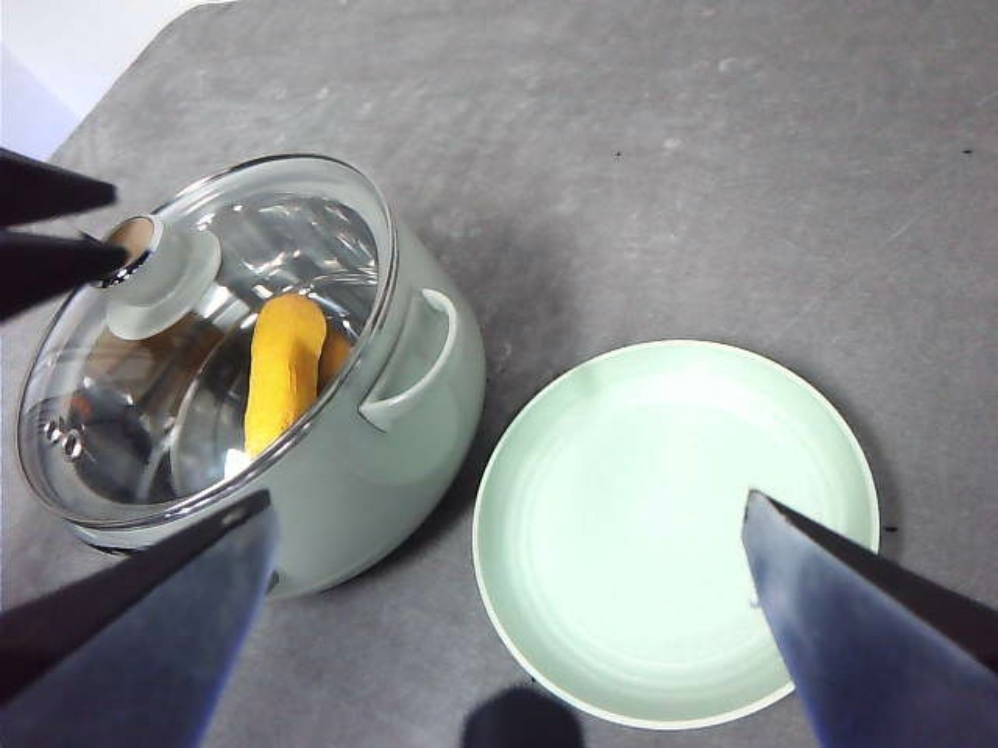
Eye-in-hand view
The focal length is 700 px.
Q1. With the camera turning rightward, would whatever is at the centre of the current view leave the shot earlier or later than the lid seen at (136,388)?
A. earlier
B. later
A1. B.

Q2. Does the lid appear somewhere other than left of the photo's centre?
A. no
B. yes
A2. A.

